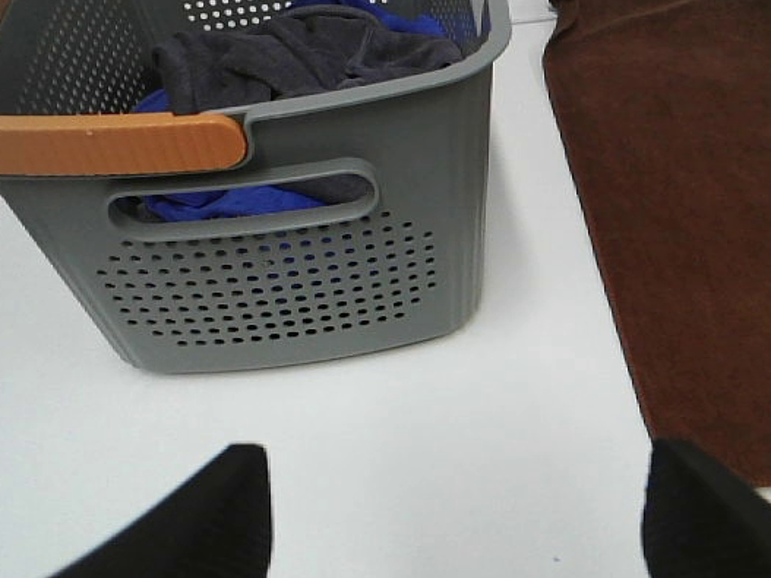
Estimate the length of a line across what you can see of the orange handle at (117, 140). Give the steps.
Actual size ≈ 2.5 cm
Edge pixels: (117, 114), (118, 175)
Size in pixels = √((118 - 117)² + (175 - 114)²) = 61 px
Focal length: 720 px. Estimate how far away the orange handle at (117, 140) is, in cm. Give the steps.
Depth = focal length × actual size / size in pixels = 720 × 2.5 / 61 = 29.5 cm
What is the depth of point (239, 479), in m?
0.102
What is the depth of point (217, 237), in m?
0.335
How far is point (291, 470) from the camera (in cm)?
39.6
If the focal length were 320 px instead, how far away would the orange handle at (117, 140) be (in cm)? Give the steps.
Depth = focal length × actual size / size in pixels = 320 × 2.5 / 61 = 13.1 cm
